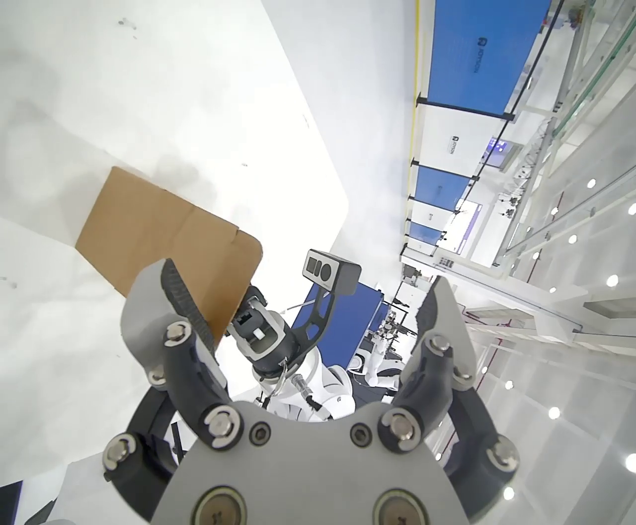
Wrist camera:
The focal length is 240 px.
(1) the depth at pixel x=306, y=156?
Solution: around 43.1cm
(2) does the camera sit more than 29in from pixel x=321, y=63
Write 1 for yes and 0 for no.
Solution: 1
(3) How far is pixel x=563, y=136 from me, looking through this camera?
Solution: around 464.3cm
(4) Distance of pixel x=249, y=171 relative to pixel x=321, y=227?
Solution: around 29.7cm
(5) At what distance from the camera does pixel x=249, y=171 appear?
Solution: around 33.3cm
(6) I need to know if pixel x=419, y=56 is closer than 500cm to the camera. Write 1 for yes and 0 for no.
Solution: 1
